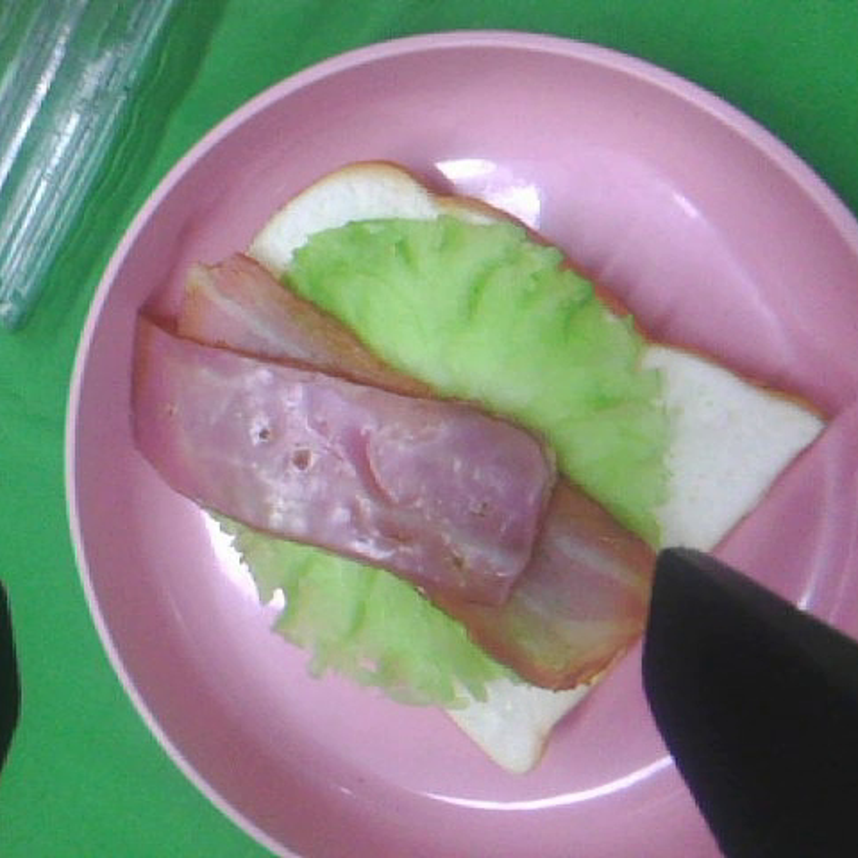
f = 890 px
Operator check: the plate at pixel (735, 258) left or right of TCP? Right.
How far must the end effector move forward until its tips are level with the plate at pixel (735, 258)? Roughly 98 millimeters.
